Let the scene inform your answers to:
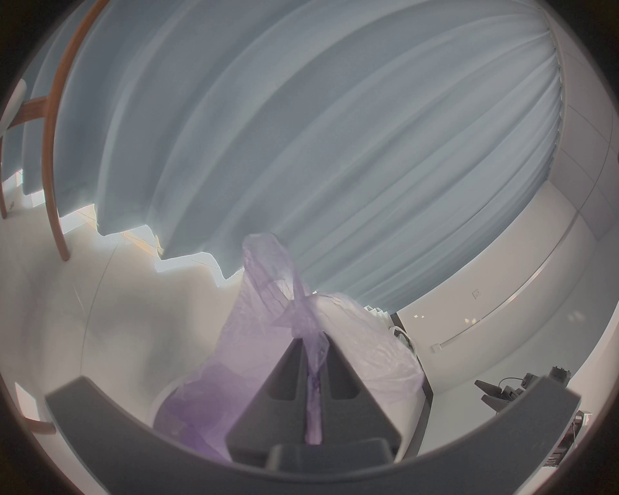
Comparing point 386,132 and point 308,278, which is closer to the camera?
point 386,132

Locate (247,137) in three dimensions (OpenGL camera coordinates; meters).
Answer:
(-0.118, 0.212, -0.273)

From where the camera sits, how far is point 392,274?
936mm

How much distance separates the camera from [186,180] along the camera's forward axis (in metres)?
0.294

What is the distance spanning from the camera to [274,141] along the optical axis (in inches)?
13.05

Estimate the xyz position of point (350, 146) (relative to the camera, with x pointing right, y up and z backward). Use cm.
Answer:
(9.5, 23.2, -34.0)

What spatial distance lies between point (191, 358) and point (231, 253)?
332 mm

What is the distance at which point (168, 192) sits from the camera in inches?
12.97

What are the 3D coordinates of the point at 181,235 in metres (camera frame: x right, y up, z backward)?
(-0.341, 0.034, -0.378)

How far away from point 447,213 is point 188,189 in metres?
1.003

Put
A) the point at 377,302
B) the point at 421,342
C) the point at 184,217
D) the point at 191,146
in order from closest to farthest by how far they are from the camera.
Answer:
the point at 191,146 < the point at 184,217 < the point at 377,302 < the point at 421,342

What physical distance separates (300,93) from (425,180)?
1.717 ft

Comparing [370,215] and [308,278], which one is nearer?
[370,215]

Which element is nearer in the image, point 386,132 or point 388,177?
point 386,132

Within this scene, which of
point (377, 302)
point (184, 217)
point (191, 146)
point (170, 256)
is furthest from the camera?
point (377, 302)

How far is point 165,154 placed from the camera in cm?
28.4

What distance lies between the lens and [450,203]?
627 mm

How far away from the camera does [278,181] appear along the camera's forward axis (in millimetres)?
408

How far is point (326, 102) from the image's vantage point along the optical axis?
0.300 m

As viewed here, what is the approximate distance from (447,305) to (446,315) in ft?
0.352

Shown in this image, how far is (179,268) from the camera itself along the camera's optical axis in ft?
1.516

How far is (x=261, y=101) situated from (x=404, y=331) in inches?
80.66

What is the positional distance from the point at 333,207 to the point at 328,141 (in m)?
0.212
